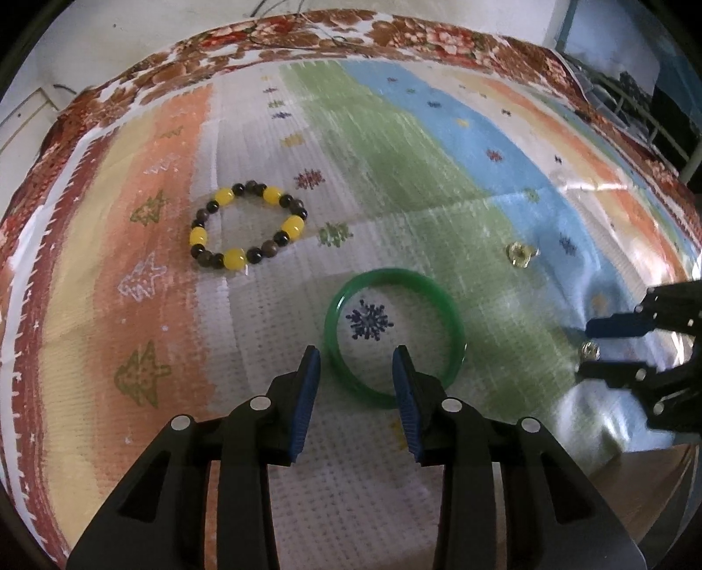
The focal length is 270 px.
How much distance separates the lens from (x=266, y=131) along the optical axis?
0.22 metres

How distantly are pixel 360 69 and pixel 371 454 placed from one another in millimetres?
512

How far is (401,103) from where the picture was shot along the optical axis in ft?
0.89

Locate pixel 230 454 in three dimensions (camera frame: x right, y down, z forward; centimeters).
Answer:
(-3.2, 4.3, 5.5)

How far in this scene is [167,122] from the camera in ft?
0.81

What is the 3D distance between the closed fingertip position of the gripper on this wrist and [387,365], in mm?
16

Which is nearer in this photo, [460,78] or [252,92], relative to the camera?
[252,92]

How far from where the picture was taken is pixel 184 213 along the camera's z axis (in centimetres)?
16.5

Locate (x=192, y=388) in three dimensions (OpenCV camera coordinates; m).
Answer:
(-0.081, 0.050, 0.110)

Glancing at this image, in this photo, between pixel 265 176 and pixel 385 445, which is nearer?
pixel 385 445

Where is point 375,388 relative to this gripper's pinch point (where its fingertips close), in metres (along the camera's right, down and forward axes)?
(0.010, 0.012, -0.010)

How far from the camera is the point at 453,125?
254 mm

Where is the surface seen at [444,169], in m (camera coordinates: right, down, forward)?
(0.076, -0.102, 0.206)

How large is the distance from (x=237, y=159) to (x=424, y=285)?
7.29 inches

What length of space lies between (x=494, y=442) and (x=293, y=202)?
0.17m

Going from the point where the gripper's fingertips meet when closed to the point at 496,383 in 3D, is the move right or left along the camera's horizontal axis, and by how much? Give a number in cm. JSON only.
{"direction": "right", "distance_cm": 7.6}

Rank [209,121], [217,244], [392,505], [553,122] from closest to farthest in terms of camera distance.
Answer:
[392,505] < [217,244] < [209,121] < [553,122]

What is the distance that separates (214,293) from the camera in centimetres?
13.7

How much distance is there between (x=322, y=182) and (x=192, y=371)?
5.96 inches

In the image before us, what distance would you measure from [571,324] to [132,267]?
31.2 cm

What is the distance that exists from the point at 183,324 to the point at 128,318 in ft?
0.15

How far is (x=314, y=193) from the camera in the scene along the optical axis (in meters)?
0.18

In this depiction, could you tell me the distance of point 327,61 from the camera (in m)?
0.36

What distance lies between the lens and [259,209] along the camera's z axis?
0.17 m

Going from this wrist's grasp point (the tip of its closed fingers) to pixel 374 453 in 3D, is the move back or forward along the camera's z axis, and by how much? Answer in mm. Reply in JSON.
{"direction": "back", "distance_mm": 25}

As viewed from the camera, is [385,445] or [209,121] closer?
[385,445]

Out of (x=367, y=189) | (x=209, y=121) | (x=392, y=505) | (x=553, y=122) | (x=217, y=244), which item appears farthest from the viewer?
(x=553, y=122)
